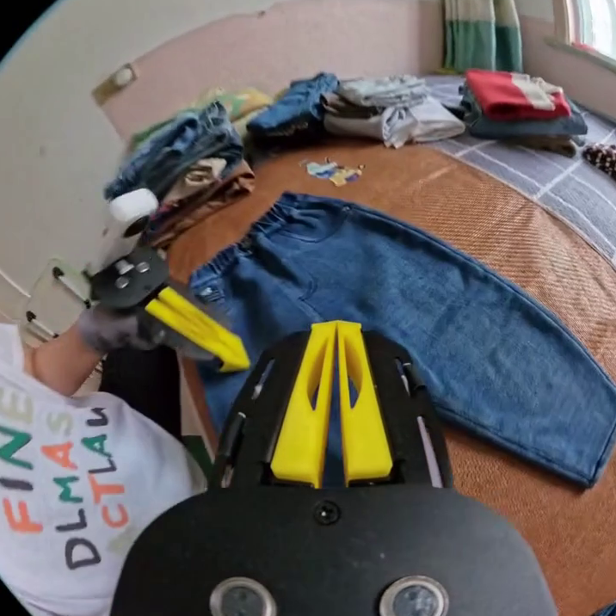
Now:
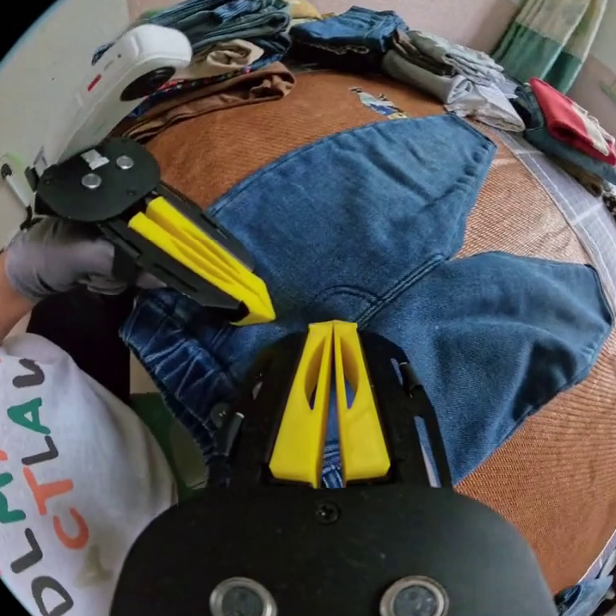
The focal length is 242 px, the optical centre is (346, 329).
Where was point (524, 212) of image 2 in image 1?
[467, 211]
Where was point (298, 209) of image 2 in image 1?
[254, 285]
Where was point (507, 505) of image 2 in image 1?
hidden
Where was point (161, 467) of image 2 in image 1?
[199, 486]
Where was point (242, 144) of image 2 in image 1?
[223, 242]
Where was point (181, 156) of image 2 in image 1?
[188, 260]
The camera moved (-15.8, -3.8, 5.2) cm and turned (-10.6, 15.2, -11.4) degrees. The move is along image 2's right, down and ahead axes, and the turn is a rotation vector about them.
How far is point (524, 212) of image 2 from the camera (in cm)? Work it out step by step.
Same point in image 1: (467, 211)
Lens distortion: too large to triangulate
Depth by eye ≈ 34.0 cm
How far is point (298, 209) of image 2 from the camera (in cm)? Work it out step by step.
Same point in image 1: (254, 285)
Lens distortion: too large to triangulate
Depth by eye ≈ 24.1 cm
